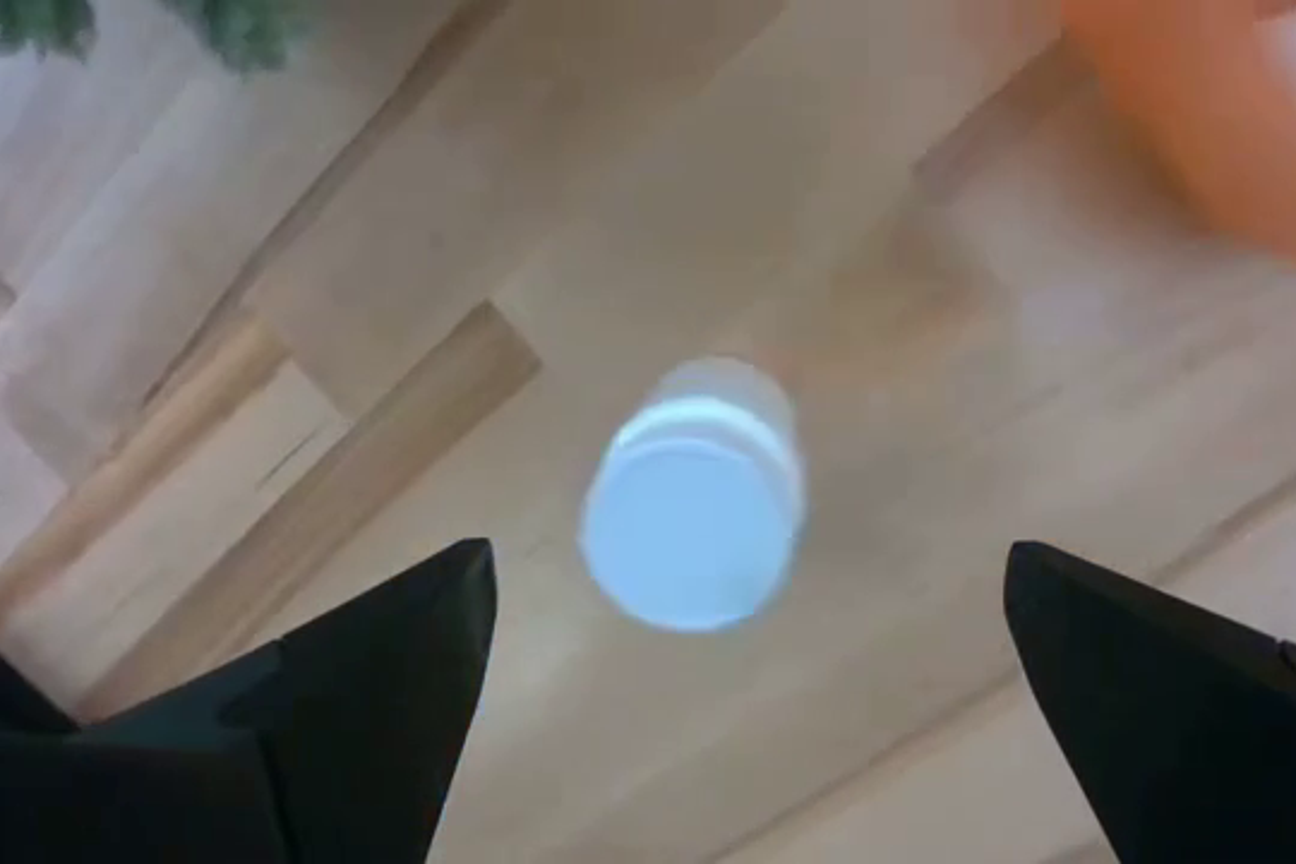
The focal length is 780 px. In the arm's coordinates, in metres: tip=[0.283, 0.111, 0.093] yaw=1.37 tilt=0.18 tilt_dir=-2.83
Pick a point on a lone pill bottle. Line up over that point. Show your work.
Lone pill bottle: pixel (694, 490)
Going straight down, the gripper lands at: (756, 529)
Offset right in the image ≈ -0.011 m
Offset up in the image ≈ 0.007 m
Image right, in the arm's axes = (cos(yaw), sin(yaw)) = (cos(1.37), sin(1.37)) = (0.199, 0.980)
Image up, in the arm's axes = (-sin(yaw), cos(yaw)) = (-0.980, 0.199)
Move = offset right × image right + offset up × image up = -0.011 × (0.199, 0.980) + 0.007 × (-0.980, 0.199) = (-0.009, -0.009) m
New position = tip + move = (0.283, 0.111) + (-0.009, -0.009) = (0.274, 0.102) m
Distance to move = √((-0.009)² + (-0.009)²) = 0.013 m
Already lined up (within 0.02 m)? 0.013 < 0.02, so yes
